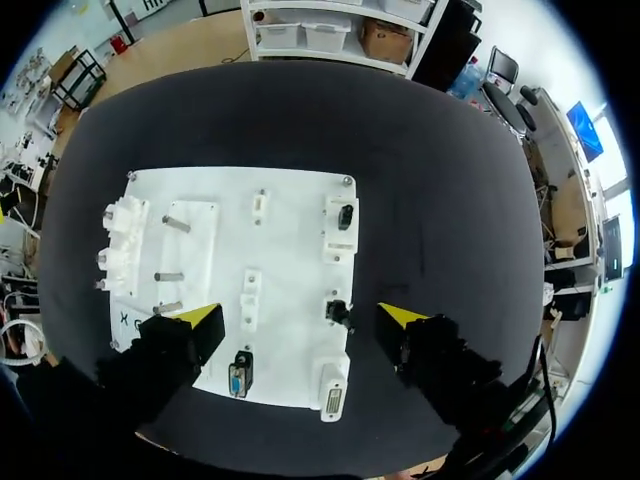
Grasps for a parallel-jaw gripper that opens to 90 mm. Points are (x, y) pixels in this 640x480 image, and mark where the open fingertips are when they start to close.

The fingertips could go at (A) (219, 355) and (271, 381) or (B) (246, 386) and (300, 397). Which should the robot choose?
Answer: A

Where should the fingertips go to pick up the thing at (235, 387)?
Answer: [[225, 366], [264, 371]]

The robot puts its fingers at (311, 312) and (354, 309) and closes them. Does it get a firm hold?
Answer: Yes

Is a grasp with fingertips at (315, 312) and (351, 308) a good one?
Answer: Yes

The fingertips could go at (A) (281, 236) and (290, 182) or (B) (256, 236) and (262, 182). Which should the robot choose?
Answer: B

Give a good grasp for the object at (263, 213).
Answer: [[244, 209], [277, 211]]

